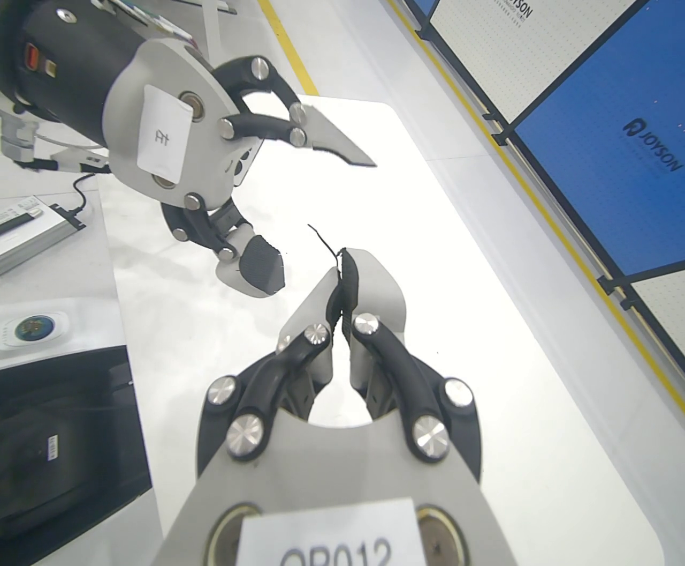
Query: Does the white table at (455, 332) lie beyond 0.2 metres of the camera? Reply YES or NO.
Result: YES
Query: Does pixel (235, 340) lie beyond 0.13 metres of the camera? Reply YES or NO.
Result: YES
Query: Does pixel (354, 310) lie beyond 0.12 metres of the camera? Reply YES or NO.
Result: NO
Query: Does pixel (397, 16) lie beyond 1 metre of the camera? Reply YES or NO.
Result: YES
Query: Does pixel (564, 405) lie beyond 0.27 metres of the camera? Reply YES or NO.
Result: YES
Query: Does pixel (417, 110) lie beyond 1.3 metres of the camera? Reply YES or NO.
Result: YES
